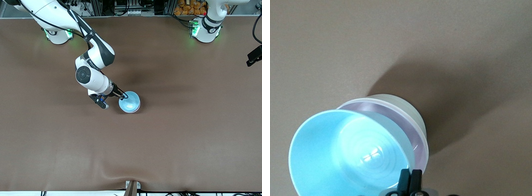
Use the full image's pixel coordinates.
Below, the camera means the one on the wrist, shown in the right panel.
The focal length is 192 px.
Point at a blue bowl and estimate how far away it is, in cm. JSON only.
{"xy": [350, 159], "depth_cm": 20.0}
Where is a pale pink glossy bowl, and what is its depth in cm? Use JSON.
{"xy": [416, 139], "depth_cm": 19.3}
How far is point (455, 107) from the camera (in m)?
0.230
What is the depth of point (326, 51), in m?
0.235
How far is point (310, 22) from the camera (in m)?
0.225
